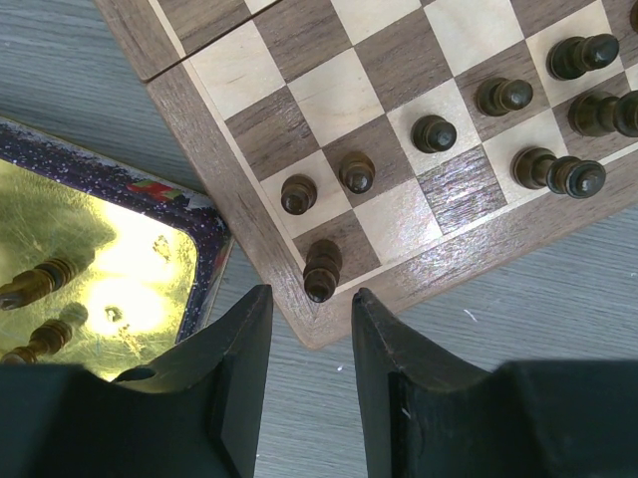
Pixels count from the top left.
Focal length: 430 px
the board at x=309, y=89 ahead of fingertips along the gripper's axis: 8.1 centimeters.
